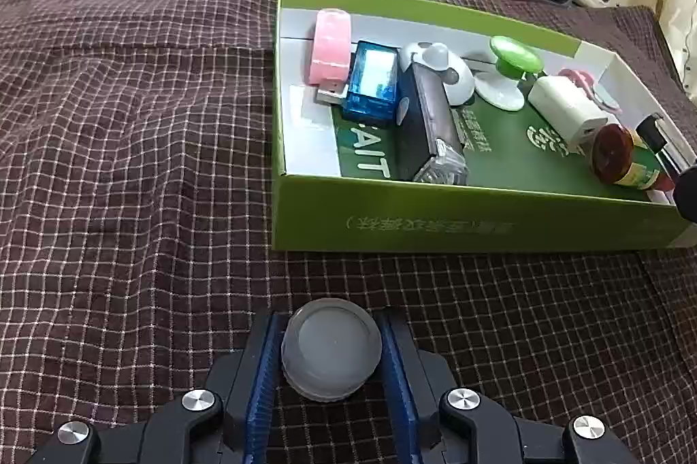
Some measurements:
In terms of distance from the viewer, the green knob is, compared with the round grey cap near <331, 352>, farther.
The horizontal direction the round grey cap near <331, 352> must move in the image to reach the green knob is right.
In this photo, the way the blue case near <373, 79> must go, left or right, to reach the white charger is right.
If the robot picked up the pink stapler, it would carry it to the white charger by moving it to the right in the frame.
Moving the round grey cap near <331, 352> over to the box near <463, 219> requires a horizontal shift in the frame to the right.
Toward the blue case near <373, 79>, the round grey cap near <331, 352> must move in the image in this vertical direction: up.
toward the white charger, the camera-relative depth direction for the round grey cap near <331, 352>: farther
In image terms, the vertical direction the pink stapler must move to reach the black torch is down.
